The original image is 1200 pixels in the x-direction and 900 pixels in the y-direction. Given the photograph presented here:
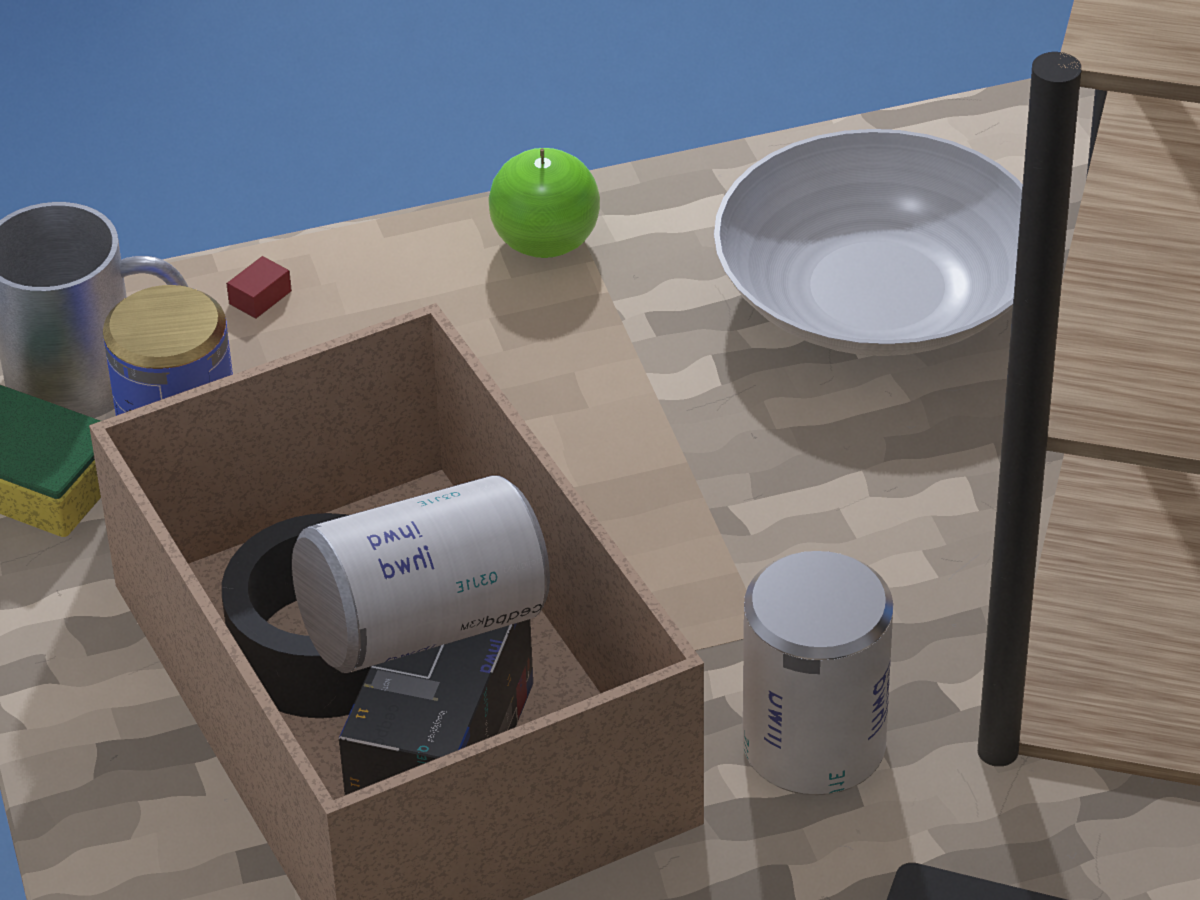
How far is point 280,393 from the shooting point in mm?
1888

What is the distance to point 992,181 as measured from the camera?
2.105m

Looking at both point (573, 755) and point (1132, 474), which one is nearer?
point (573, 755)

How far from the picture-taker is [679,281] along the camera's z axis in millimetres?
2101

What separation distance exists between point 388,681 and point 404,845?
10.4 cm

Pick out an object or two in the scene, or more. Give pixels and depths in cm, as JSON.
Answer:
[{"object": "block", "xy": [259, 287], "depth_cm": 207.8}]

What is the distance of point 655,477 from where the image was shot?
6.498ft

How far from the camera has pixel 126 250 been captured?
328.7 cm

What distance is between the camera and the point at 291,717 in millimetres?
1852

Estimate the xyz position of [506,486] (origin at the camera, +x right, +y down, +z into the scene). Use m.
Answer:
(-0.046, 0.018, 1.760)

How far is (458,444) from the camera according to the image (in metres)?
1.939

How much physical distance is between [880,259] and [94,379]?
46.8 centimetres

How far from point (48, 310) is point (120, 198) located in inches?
54.93

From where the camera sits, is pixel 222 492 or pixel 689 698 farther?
pixel 222 492

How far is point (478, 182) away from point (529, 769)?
1.696 metres

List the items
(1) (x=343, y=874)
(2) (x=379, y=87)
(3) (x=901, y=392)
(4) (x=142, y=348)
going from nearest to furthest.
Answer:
(1) (x=343, y=874), (4) (x=142, y=348), (3) (x=901, y=392), (2) (x=379, y=87)

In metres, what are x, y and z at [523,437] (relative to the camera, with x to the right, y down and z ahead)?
(-0.039, -0.006, 1.832)

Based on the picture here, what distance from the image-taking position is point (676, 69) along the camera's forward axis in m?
3.466
